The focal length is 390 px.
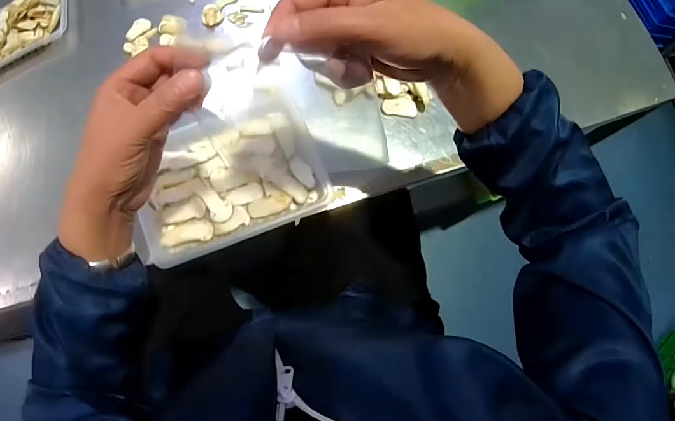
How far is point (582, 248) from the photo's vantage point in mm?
254

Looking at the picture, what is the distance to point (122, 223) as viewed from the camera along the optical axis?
0.258 m

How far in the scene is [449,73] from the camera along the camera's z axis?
0.252 metres

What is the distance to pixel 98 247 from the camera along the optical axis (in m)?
0.244

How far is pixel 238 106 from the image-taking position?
44.9 cm

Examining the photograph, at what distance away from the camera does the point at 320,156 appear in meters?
0.435

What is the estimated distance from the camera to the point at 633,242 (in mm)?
260

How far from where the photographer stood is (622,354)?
0.191 metres

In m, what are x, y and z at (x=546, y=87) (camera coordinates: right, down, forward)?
(0.156, -0.089, 0.249)

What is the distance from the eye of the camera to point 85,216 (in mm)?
232

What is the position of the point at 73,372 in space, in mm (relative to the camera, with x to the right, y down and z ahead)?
(-207, 133, 242)

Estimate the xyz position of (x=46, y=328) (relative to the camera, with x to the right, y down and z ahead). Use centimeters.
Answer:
(-22.5, 9.5, 23.4)
